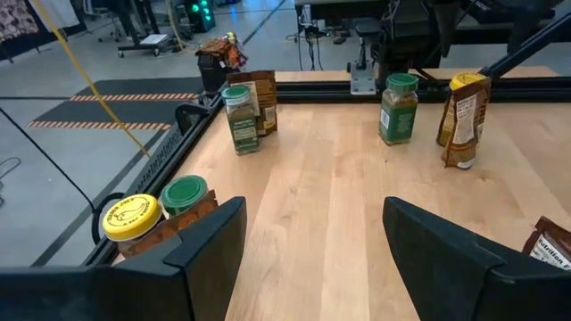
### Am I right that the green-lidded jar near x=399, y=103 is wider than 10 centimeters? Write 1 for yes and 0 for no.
0

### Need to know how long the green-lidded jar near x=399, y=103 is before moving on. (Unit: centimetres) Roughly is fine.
11 centimeters

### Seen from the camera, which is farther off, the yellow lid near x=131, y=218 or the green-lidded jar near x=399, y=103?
the green-lidded jar

